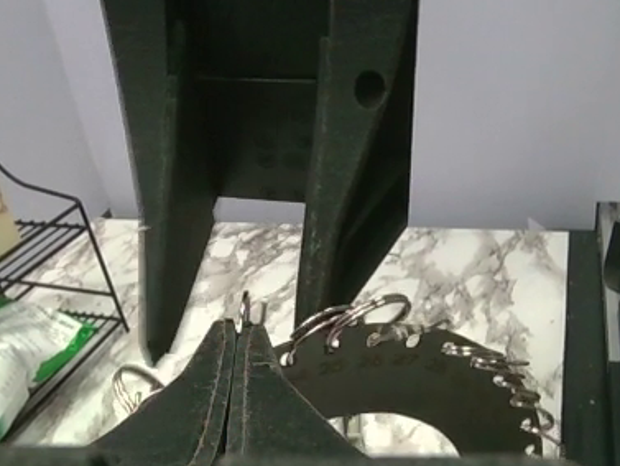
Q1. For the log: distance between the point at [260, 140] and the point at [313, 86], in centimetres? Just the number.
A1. 2.9

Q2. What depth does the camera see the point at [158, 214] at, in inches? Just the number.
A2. 7.0

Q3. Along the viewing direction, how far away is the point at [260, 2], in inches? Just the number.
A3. 7.3

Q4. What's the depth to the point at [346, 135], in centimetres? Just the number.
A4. 17.0

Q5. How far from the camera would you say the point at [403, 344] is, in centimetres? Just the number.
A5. 17.3

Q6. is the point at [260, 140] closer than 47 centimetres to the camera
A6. yes

